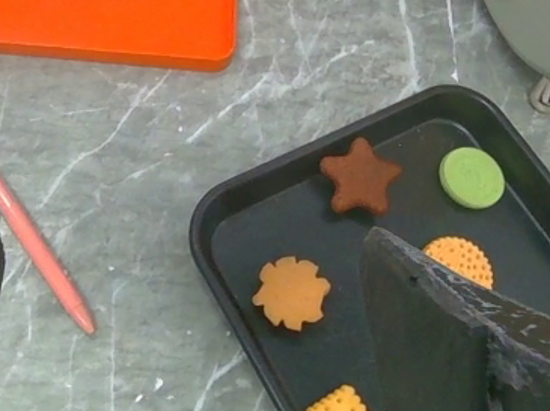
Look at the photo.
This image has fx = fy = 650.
Can you estimate how wide the green round seen at [470, 173] actually is (cm)? Answer in JSON.
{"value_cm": 4.5}
In this picture, how far from the camera is the green round seen at [470, 173] (cm)? Answer in JSON.
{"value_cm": 43.9}
How far away does the star seen at [359, 170] sit from the point where this was shot (cm)? Answer in JSON.
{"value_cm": 41.7}
